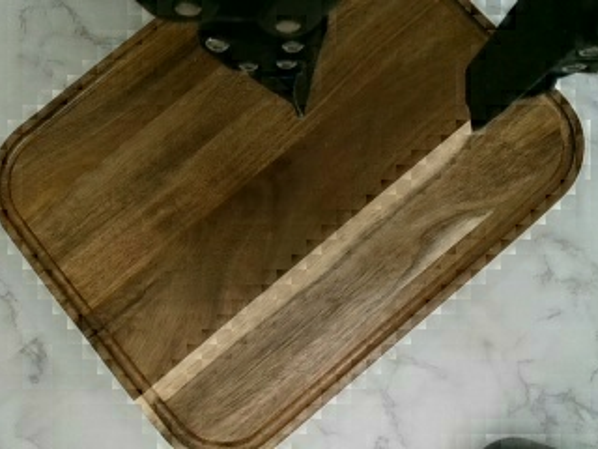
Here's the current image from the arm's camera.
1. please estimate depth for the point at (103, 339)
Answer in inches.
16.7 inches
2. What is the distance between the camera and the point at (66, 47) (inches)?
18.5 inches
3. How far apart are the point at (260, 238) and the point at (66, 47) in real space, point to point (inches)?
9.0 inches
4. What depth does the camera see the point at (419, 36) at (inches)?
17.9 inches
5. What's the as-the-crow-flies distance from the point at (419, 36) to the point at (219, 270) (inches)?
9.4 inches
